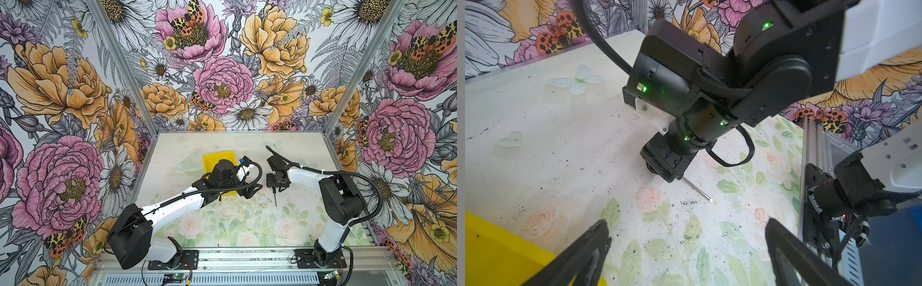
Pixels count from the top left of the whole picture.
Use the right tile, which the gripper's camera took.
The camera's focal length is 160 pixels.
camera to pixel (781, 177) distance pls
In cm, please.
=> 39 cm, roughly.
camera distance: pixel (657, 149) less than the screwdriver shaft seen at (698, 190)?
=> yes
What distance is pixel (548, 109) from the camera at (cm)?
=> I'd estimate 34 cm.
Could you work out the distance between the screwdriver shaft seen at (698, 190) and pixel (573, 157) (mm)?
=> Around 238 mm.
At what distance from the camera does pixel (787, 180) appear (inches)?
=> It's roughly 15 in from the lens.
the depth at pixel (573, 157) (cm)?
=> About 29 cm.
